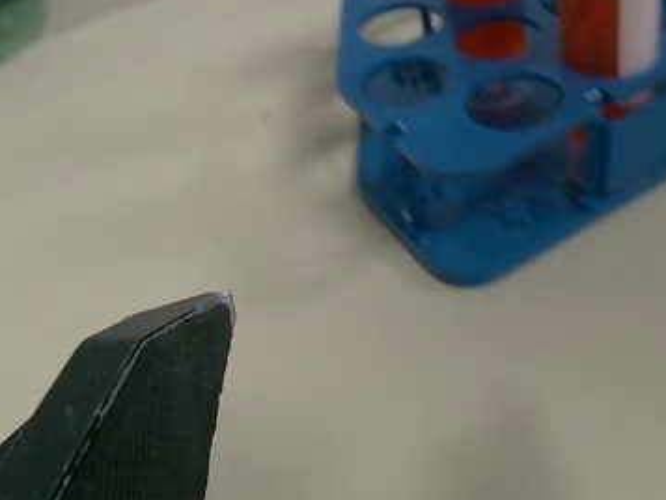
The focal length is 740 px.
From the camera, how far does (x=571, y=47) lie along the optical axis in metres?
0.204

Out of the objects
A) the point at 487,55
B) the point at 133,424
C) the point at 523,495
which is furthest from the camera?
the point at 487,55

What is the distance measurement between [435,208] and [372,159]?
0.121 feet

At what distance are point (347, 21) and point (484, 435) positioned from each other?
0.159 m

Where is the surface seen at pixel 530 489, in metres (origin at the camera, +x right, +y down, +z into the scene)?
(0.043, 0.052, 0.155)

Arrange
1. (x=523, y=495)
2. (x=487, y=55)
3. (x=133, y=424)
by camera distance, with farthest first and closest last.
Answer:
1. (x=487, y=55)
2. (x=523, y=495)
3. (x=133, y=424)

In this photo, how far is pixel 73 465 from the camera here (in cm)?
6.3

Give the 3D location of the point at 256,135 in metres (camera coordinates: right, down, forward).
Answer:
(-0.030, -0.046, 0.300)

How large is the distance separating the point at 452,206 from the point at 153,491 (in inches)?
6.57

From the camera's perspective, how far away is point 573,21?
0.199m

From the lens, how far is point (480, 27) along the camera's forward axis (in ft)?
0.766

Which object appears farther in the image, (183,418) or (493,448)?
(493,448)

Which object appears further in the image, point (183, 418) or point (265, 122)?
point (265, 122)

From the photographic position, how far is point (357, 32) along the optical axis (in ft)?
0.830

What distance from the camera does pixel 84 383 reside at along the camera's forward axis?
7.1 cm

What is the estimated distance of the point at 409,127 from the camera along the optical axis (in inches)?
7.96

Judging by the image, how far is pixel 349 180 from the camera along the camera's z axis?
0.264m

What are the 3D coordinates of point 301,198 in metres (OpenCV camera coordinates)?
(-0.010, -0.018, 0.262)

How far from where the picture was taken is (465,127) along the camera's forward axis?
19.8 cm

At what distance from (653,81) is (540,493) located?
0.119 metres

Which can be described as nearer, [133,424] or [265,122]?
[133,424]

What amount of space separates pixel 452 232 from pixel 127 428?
6.50 inches
